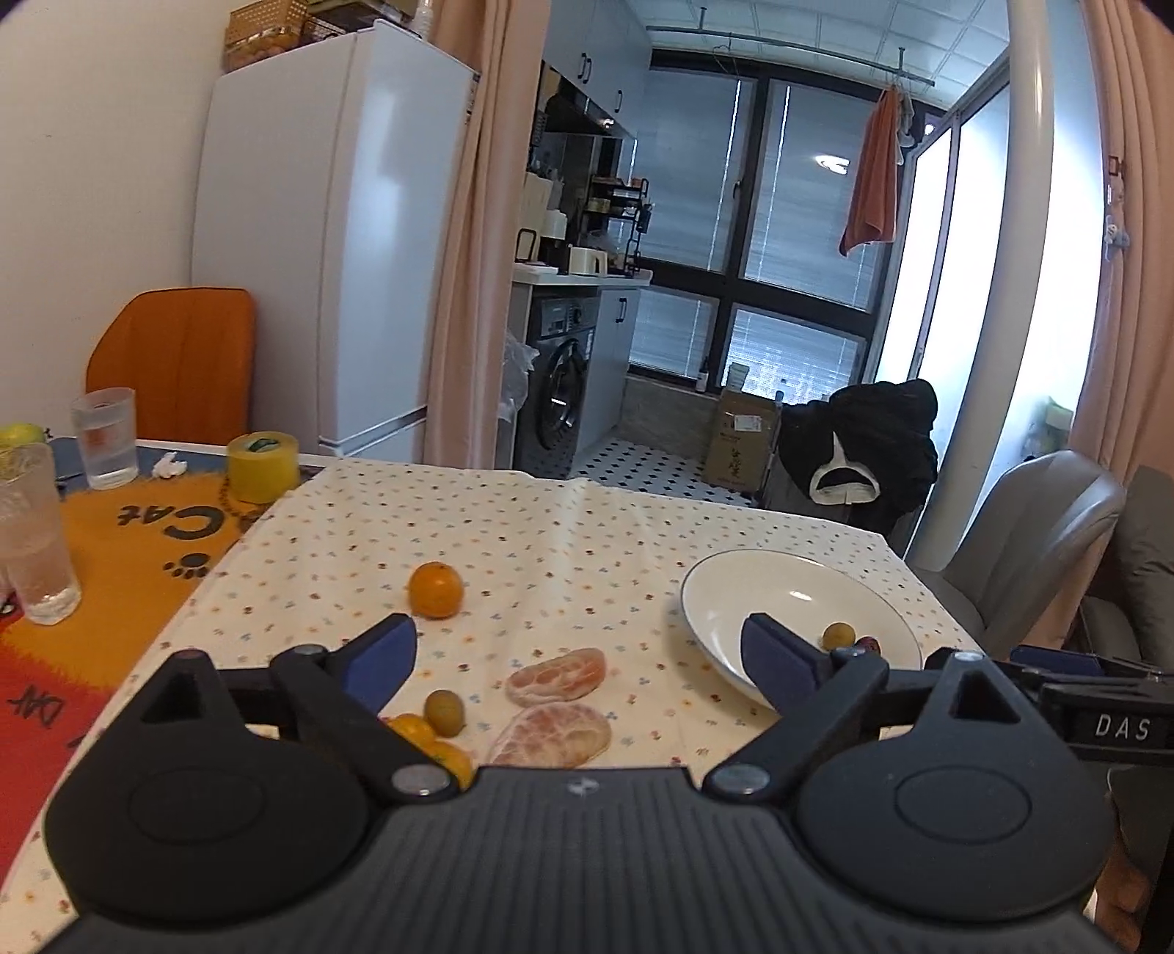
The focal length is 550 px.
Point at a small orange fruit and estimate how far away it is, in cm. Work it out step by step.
Location: (434, 588)
Edges: (435, 561), (435, 618)
Size in the image = 618 - 561 = 57 px
Real size: about 4.2 cm
Depth = focal length * real size / size in the image = 550 * 4.2 / 57 = 40.5 cm
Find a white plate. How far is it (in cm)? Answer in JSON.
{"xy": [805, 594], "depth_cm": 45.8}
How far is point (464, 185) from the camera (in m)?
1.101
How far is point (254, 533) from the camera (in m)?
0.416
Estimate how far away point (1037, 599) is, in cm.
79.2
